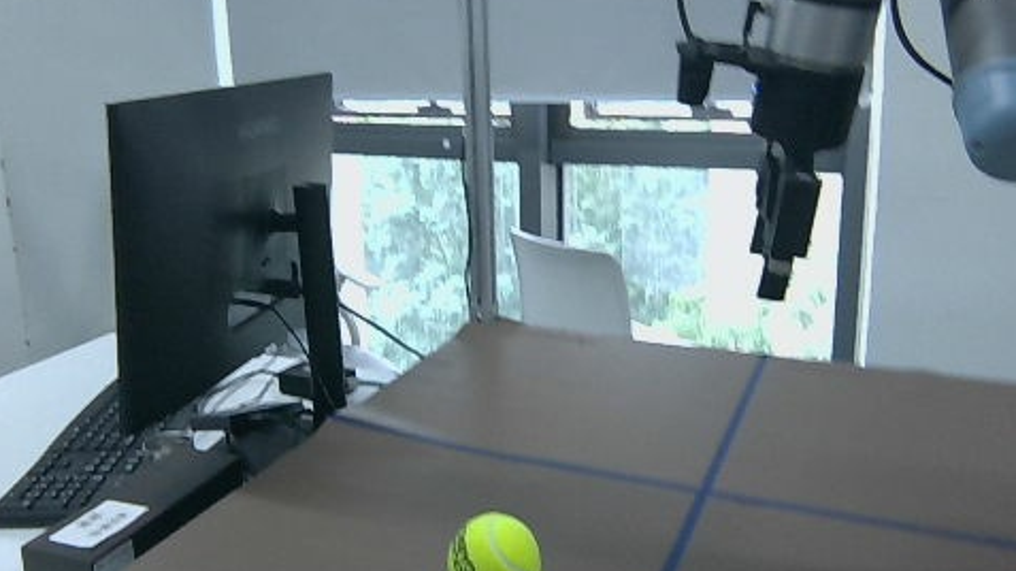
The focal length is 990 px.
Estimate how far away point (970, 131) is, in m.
0.60
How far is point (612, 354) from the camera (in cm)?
123.4
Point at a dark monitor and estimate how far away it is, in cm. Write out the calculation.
Pixel: (222, 248)
Edge pixels: (218, 87), (229, 370)
Apparent size = sqrt((229 - 218)^2 + (370 - 87)^2) = 283 px
Physical size: about 31.1 cm
Depth = focal length * physical size / apparent size = 990 * 31.1 / 283 = 108.8 cm
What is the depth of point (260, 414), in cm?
119.7
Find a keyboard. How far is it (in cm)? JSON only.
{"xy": [90, 459], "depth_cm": 116.1}
